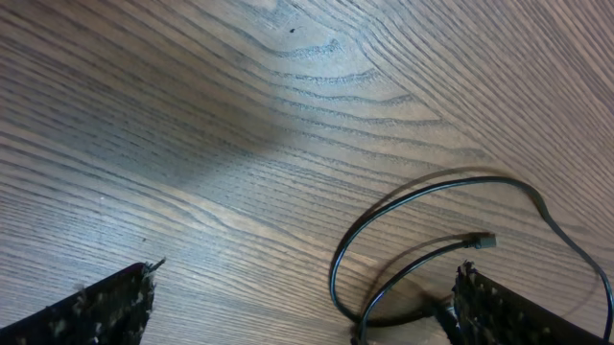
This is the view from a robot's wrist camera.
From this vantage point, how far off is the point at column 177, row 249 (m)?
It's 0.205 metres away.
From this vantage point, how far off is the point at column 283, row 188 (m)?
It's 0.206 metres away.
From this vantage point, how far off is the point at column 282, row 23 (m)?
It's 0.164 metres away.
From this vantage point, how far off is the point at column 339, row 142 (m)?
It's 0.202 metres away.
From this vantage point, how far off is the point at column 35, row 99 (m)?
It's 0.150 metres away.
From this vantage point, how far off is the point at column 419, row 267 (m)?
It's 0.276 metres away.
